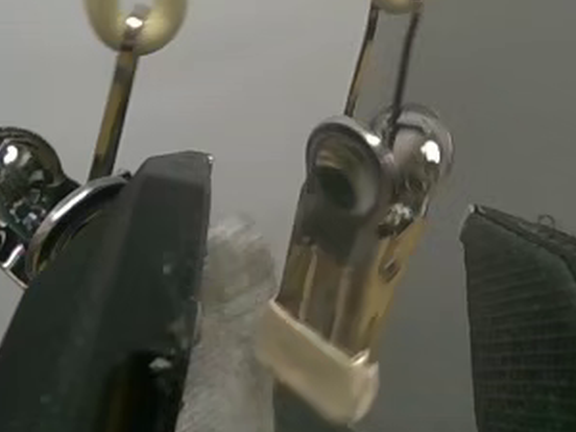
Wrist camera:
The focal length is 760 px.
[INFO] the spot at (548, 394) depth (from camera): 7.8 cm
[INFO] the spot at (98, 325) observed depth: 6.6 cm
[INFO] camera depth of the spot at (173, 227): 7.7 cm
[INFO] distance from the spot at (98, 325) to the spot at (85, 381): 0.6 cm
